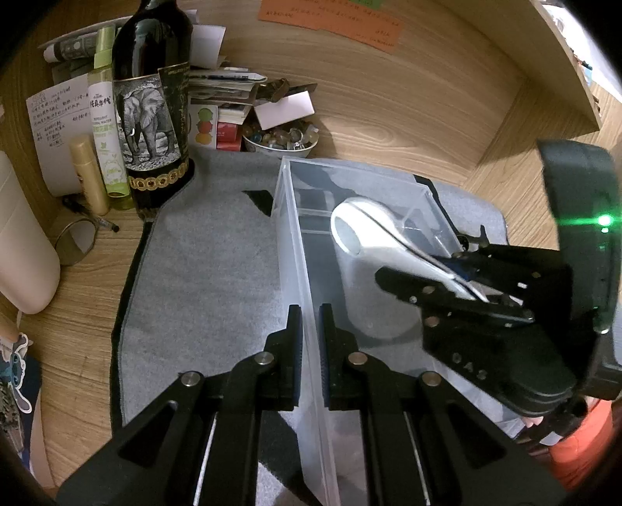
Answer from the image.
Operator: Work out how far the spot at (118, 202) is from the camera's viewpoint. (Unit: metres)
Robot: 0.211
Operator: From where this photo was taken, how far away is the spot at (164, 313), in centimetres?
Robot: 15.9
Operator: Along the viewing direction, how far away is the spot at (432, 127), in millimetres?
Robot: 372
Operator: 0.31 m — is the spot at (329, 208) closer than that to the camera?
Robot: Yes.
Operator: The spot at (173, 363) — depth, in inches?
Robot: 5.4
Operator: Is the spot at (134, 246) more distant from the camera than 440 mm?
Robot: No.
